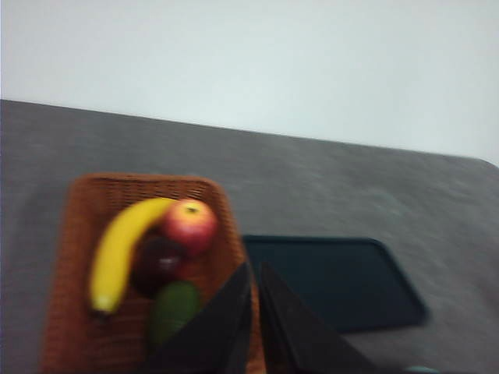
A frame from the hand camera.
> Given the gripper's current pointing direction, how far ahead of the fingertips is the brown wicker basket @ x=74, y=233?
About 23.8 centimetres.
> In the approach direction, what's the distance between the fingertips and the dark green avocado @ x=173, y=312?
Looks like 17.2 centimetres.
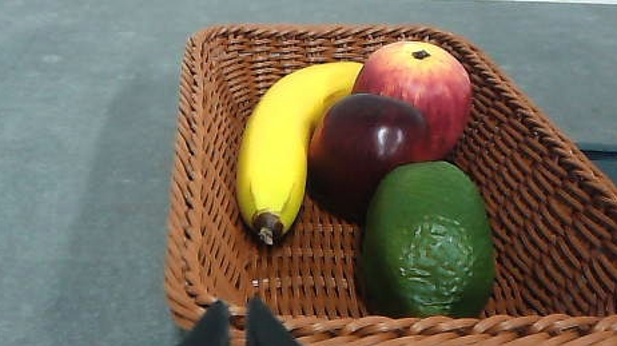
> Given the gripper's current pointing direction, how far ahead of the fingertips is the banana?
About 20.3 centimetres.
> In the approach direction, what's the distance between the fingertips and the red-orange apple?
Looks like 23.0 centimetres.
